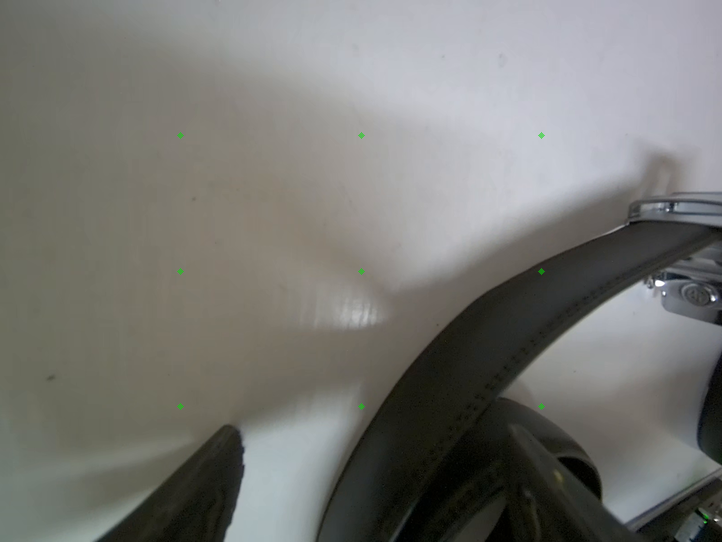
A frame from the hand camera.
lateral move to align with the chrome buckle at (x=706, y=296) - 16 cm to the right
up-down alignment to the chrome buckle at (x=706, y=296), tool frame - 1 cm up
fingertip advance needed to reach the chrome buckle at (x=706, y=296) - 6 cm
